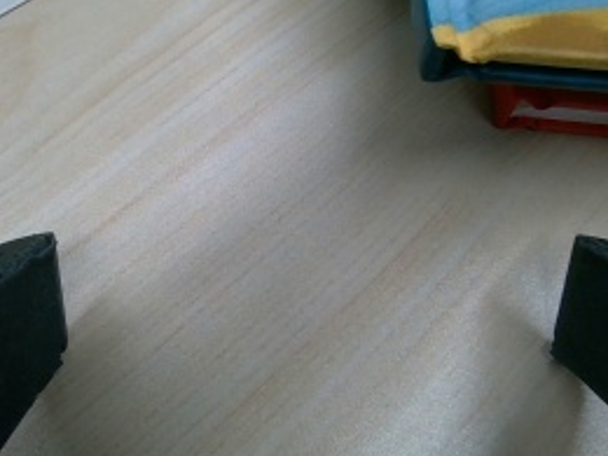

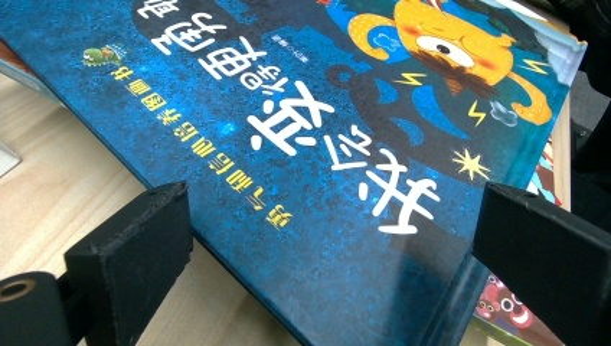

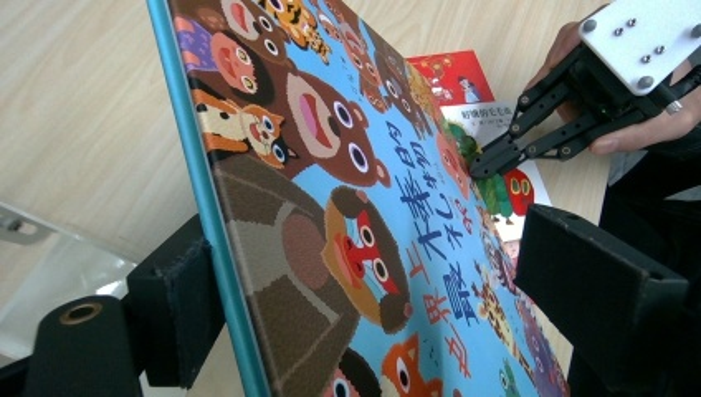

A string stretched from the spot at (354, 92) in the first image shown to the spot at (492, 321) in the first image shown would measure 6 centimeters.
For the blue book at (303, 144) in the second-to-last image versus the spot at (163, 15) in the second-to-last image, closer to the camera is the blue book at (303, 144) in the second-to-last image.
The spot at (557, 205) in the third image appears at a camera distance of 33 centimeters.
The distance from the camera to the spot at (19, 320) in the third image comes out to 24 centimeters.
